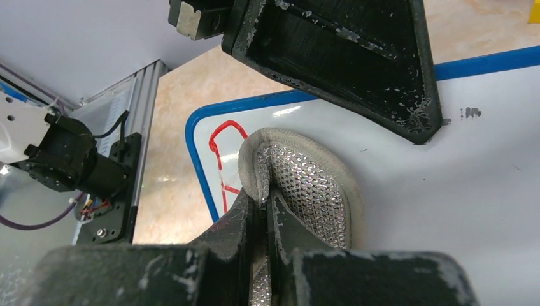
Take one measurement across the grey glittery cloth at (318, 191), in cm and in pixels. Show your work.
Physical size ≈ 6.7 cm
Endpoints: (241, 146), (361, 216)
Size in the image = √((361 - 241)² + (216 - 146)²) = 139 px
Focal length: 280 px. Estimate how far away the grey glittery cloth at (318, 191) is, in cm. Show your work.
Depth = focal length · physical size / size in the image = 280 · 6.7 / 139 = 13.5 cm
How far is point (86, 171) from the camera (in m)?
0.393
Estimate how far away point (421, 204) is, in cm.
12.6
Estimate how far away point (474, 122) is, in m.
0.104
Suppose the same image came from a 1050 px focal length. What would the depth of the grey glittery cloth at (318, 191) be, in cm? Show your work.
Depth = focal length · physical size / size in the image = 1050 · 6.7 / 139 = 50.6 cm
